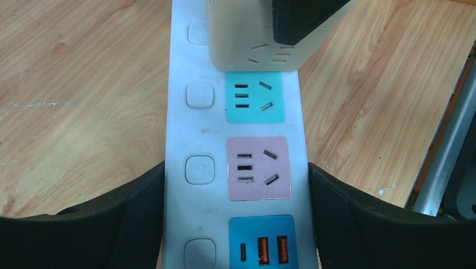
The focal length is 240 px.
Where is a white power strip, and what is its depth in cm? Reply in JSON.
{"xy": [238, 223], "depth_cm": 12.1}
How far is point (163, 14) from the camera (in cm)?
18.3
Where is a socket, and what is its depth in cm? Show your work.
Position in the image: (256, 154)
Opposite edges: (257, 137), (260, 199)
Span in the image = √((260 − 257)² + (199 − 137)²) = 62 px
True span ≈ 3.3 cm
Depth = focal length × true span / span in the image = 240 × 3.3 / 62 = 12.8 cm
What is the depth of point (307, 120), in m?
0.175
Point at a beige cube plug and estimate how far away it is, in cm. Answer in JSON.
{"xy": [245, 50], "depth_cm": 12.1}
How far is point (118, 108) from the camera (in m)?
0.160
